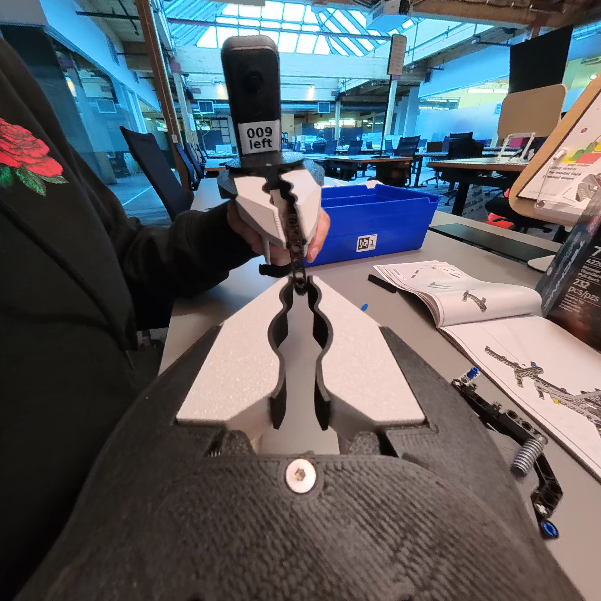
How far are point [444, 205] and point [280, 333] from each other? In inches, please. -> About 195.0 inches apart.
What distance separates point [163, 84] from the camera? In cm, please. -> Estimated at 386.4 centimeters.
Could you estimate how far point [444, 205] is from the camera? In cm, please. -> It's roughly 415.0 centimeters from the lens.
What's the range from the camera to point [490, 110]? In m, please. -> Around 4.850 meters.
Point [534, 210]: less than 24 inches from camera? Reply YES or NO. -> YES
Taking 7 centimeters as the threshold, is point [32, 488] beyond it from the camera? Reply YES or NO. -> YES
